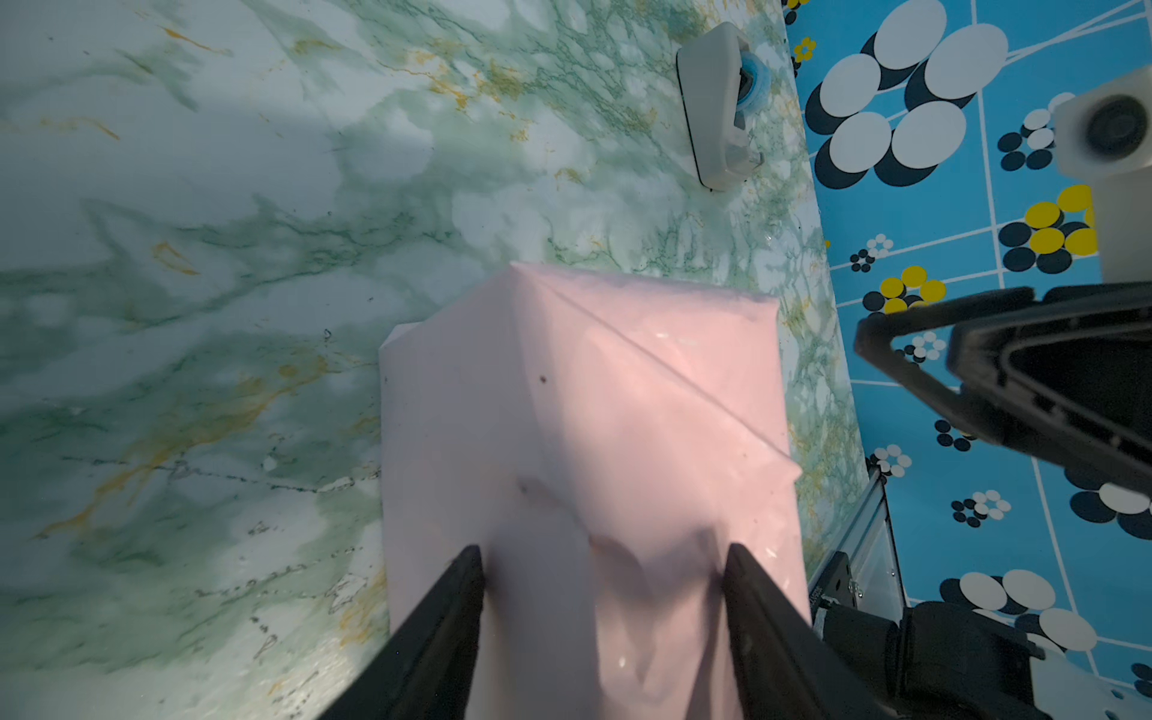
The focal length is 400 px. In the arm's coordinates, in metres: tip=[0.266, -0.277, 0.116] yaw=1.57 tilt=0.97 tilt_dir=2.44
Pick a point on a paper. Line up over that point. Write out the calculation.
Paper: pixel (592, 406)
Going straight down, the gripper lands at: (597, 567)
Error right in the image ≈ -0.015 m
Error up in the image ≈ 0.034 m
Image right, in the arm's axes = (cos(yaw), sin(yaw)) = (cos(1.57), sin(1.57)) = (0.001, 1.000)
Image up, in the arm's axes = (-sin(yaw), cos(yaw)) = (-1.000, 0.001)
Move = error right × image right + error up × image up = -0.015 × (0.001, 1.000) + 0.034 × (-1.000, 0.001) = (-0.034, -0.015) m
New position = tip + move = (0.266, -0.277) + (-0.034, -0.015) = (0.232, -0.292) m
Length of the move = √((-0.034)² + (-0.015)²) = 0.037 m
Lined up already (within 0.02 m)? 0.037 ≥ 0.02, so no
